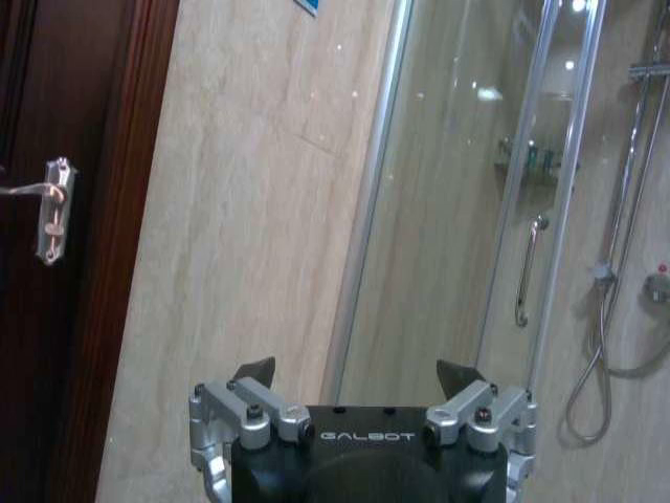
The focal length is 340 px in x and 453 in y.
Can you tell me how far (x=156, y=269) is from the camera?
62.7cm

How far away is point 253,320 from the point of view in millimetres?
762

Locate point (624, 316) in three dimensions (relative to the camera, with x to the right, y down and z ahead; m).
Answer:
(0.955, 0.156, 1.147)

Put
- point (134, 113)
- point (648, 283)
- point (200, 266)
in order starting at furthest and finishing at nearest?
point (648, 283), point (200, 266), point (134, 113)

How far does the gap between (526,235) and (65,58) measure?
828mm

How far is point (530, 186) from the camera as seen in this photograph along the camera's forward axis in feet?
2.043

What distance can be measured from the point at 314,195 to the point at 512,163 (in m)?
0.426

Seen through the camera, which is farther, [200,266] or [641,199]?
[641,199]

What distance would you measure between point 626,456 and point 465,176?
3.160 feet

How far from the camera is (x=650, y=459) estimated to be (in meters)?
1.048

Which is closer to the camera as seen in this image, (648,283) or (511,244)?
(511,244)

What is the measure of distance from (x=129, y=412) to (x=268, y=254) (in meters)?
0.346

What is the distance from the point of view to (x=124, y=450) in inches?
24.78

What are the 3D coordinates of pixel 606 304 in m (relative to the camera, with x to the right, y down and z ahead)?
(0.923, 0.128, 1.183)

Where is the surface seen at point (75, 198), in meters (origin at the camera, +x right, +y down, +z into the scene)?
(-0.475, -0.076, 0.606)

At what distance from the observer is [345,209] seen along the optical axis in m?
0.887

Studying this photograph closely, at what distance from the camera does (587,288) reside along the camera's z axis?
1.240 m

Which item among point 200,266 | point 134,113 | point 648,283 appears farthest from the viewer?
point 648,283

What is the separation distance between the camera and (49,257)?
589mm

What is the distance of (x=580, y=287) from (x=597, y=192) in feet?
0.901

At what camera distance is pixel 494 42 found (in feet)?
2.351

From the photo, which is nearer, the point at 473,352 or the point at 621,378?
the point at 473,352

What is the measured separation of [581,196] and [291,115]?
116.6 cm
